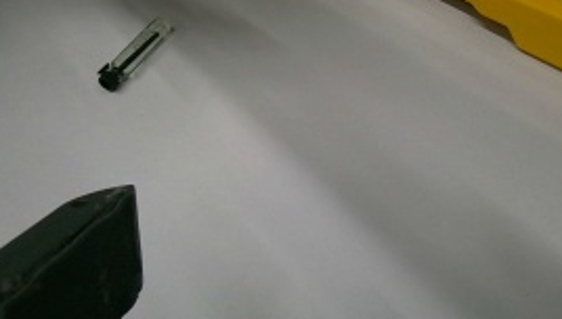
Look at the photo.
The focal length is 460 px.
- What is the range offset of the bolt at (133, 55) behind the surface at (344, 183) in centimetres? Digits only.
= 6.2
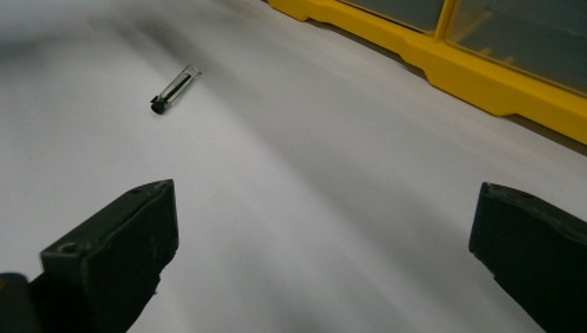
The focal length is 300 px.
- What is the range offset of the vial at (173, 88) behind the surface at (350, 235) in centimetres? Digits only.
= 7.8
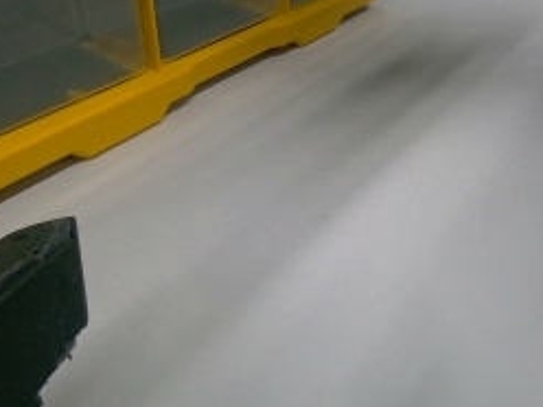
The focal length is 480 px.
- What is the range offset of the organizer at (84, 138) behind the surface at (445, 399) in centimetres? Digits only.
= 8.0
